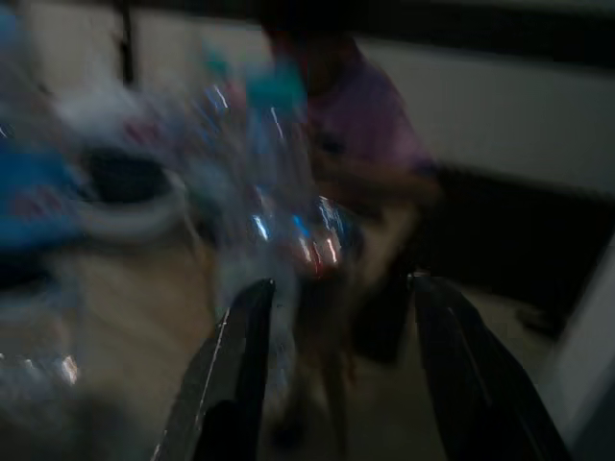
> Is the point at (526, 383) in front of the point at (333, 46), as seen from the camera? True or false?
True
> Tell me the distance from the viewpoint to the point at (455, 323). Give it in mm. Leave out the unit.
82
> What's the distance from my viewpoint to the point at (468, 305)? Give it in mm. Leave out the unit.
86
> So is the point at (231, 380) further from the camera than 90 millimeters, would you say? True or false?
False
> The point at (252, 351) is how far from the camera? Give it in mm. Leave out the unit.
81
> From the camera, how far is the point at (200, 362)? Give it in mm. Leave out the unit.
74
